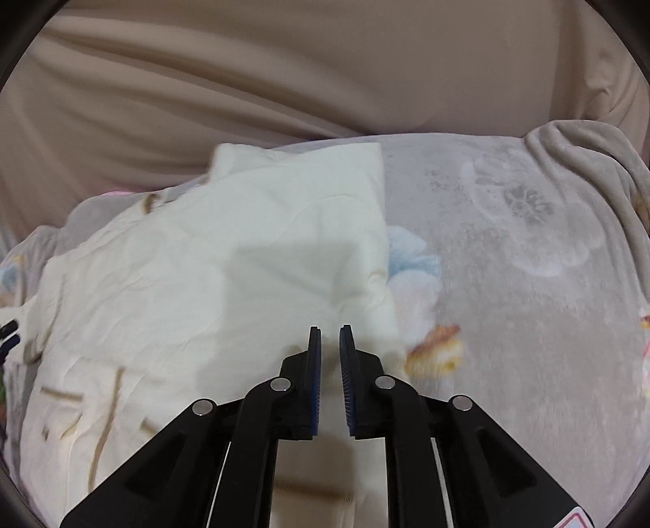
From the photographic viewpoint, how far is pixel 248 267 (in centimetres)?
19.0

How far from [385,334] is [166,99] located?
392mm

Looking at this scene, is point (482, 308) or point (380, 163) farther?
point (380, 163)

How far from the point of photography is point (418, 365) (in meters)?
0.16

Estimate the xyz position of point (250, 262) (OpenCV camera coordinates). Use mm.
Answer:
(-59, -8, 190)

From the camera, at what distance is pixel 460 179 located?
254 millimetres

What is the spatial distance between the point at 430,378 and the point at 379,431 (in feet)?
0.35

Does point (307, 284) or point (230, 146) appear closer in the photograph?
point (307, 284)

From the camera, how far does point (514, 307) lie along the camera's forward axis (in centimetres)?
16.3

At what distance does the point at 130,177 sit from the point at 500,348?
0.59 metres

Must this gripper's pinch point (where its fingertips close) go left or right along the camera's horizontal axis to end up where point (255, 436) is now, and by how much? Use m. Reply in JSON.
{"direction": "left", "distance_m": 0.020}

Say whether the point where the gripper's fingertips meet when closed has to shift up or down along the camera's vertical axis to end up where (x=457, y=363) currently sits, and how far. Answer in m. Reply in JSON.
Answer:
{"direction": "down", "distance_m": 0.027}

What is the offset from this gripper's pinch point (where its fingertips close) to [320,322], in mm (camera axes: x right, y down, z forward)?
(-5, -5, 31)

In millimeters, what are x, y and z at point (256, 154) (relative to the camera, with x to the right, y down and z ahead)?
(-80, -136, 260)

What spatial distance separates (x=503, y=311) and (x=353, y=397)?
0.16 m

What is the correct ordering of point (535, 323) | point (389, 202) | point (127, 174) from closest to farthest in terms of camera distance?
point (535, 323) < point (389, 202) < point (127, 174)

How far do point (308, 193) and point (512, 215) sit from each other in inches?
8.46

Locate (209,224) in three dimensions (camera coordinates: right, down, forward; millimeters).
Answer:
(-107, -44, 210)

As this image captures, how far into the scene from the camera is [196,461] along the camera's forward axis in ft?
0.15

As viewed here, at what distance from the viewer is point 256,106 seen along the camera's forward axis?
0.28 metres

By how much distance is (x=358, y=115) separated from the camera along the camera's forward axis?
0.965ft

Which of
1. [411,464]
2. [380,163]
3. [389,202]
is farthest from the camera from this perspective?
[389,202]

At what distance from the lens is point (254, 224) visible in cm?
20.3

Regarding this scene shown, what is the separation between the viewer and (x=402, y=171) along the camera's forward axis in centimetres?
27.2

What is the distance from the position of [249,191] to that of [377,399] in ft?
0.68

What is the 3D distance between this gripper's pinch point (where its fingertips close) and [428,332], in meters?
0.09

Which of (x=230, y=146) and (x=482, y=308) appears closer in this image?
(x=482, y=308)
